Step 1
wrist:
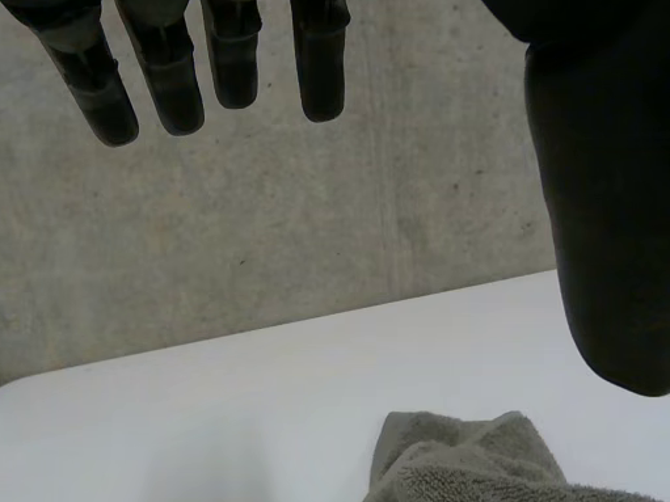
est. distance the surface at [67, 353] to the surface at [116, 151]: 27.7cm
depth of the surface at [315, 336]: 68.0cm
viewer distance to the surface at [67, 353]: 67.7cm
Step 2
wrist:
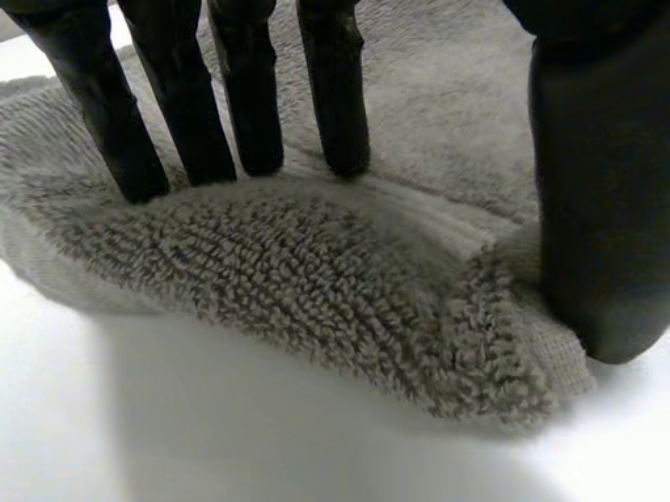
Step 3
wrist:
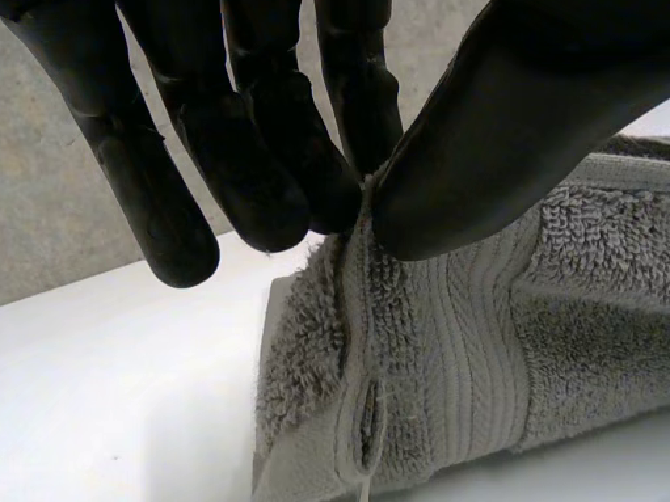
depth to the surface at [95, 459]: 28.3cm
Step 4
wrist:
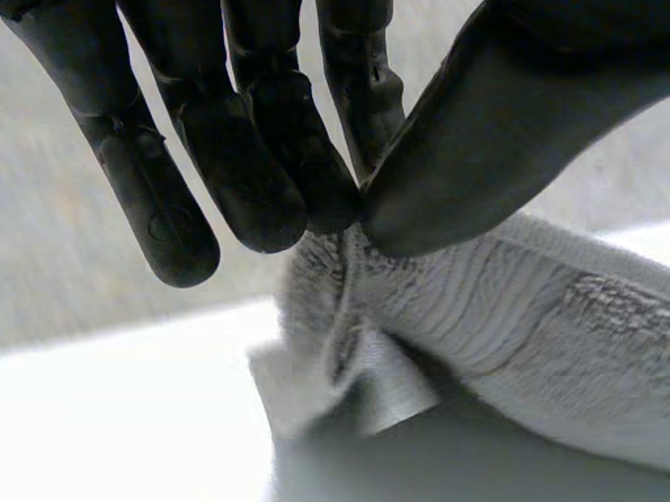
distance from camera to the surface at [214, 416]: 37.9cm
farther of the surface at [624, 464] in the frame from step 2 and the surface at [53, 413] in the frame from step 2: the surface at [53, 413] in the frame from step 2
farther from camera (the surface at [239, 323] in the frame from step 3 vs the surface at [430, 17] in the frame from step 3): the surface at [430, 17] in the frame from step 3
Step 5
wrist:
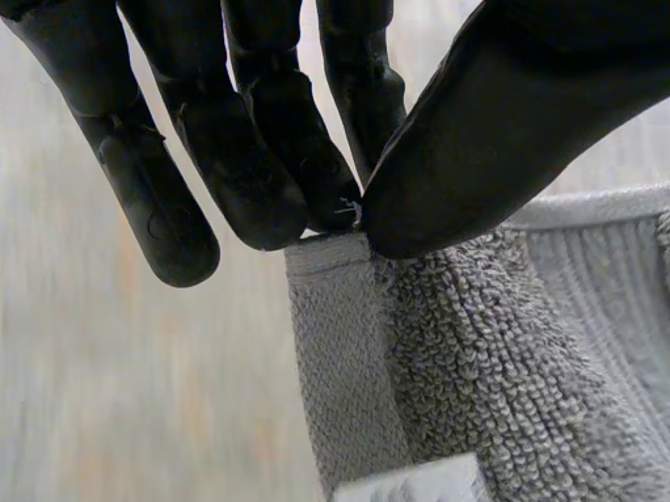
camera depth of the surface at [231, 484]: 42.5cm
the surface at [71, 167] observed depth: 52.1cm
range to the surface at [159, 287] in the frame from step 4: 59.6cm
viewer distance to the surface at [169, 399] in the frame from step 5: 44.5cm
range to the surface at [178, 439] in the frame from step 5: 43.4cm
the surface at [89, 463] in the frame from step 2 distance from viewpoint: 18.9cm
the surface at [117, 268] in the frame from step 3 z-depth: 62.1cm
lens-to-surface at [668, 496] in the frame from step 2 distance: 16.9cm
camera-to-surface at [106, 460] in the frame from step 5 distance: 42.2cm
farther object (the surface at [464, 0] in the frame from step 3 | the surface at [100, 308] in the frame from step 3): the surface at [464, 0] in the frame from step 3
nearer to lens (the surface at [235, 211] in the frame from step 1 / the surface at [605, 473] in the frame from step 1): the surface at [605, 473] in the frame from step 1
